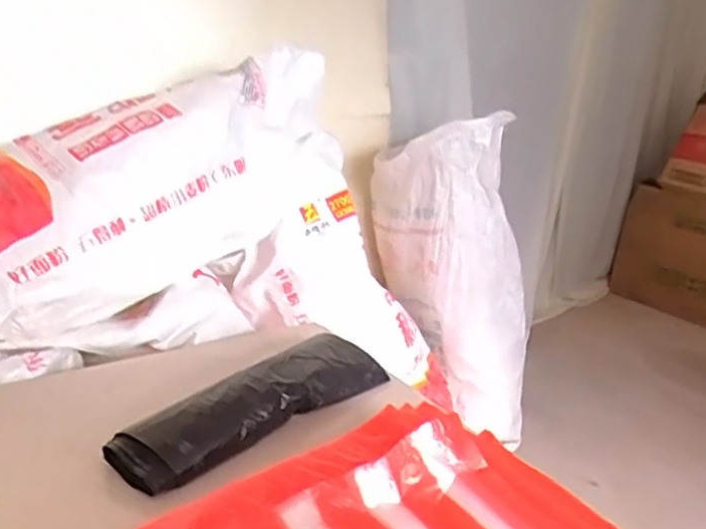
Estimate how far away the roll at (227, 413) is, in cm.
71.6
